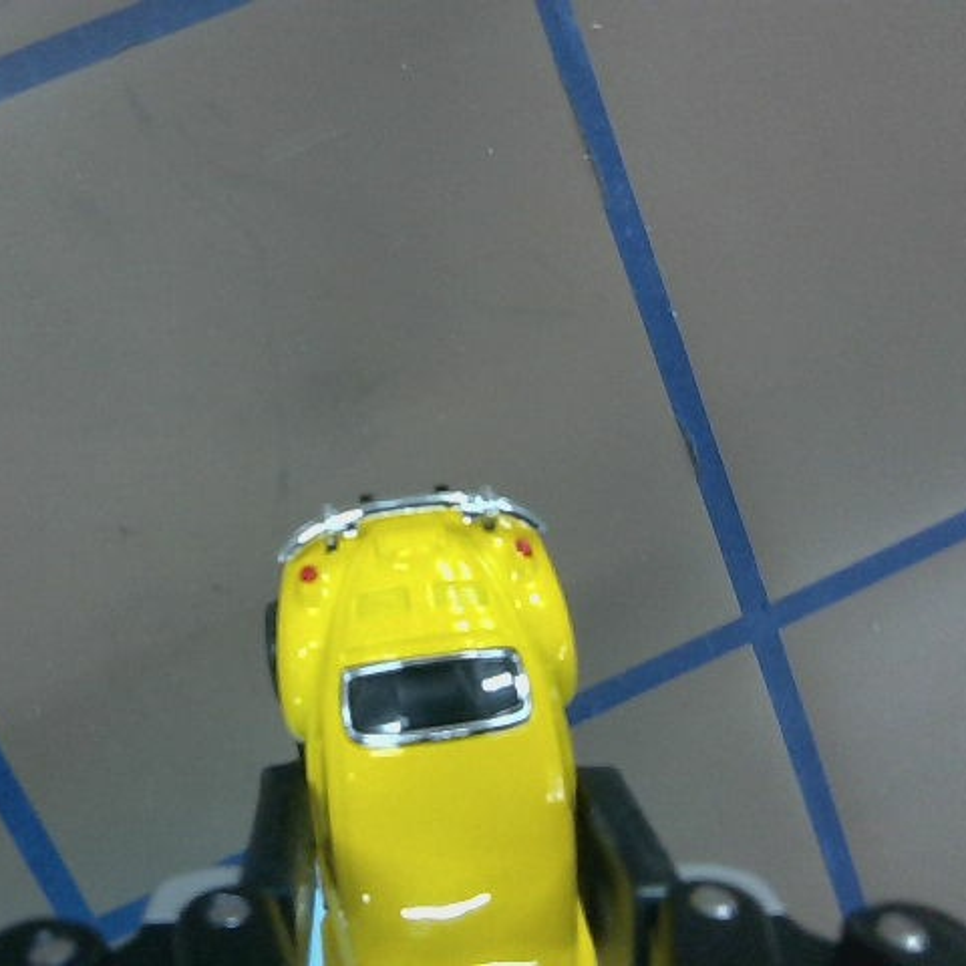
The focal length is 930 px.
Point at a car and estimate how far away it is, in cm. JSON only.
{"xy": [423, 665], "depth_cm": 12.8}
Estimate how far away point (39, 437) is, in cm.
26.2
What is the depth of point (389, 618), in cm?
13.2
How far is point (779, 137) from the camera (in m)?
0.278
